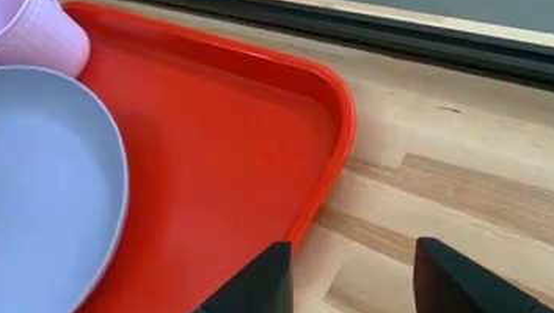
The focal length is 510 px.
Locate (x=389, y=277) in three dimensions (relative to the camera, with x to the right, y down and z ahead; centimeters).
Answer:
(7.0, 7.4, 30.7)

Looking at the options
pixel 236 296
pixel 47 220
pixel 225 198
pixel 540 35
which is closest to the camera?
pixel 236 296

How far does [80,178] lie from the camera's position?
0.468 metres

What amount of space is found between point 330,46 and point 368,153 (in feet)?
0.364

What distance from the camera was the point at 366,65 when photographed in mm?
394

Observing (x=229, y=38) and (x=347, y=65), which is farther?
(x=229, y=38)

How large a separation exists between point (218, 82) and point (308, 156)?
0.422 ft

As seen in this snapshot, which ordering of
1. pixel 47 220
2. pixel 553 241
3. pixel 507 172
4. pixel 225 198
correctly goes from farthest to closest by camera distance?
pixel 47 220 > pixel 225 198 > pixel 507 172 > pixel 553 241

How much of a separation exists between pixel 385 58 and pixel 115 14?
310 millimetres

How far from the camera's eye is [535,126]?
311 millimetres

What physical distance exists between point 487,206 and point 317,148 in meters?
0.128

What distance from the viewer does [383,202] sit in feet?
1.092

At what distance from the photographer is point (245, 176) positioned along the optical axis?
0.393 meters

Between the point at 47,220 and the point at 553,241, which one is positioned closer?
the point at 553,241

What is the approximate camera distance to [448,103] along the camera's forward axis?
1.136ft

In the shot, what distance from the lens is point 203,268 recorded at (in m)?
0.369

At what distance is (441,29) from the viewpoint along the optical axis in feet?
1.207

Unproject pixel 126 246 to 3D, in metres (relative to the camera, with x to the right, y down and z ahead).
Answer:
(-0.120, 0.072, 0.413)

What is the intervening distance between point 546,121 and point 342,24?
0.582ft

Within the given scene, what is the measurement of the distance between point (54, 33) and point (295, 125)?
0.291m

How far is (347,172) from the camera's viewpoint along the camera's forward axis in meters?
0.356

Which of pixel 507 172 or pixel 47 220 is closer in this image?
pixel 507 172

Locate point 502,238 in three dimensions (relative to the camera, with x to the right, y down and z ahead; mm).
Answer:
(132, 48, 288)
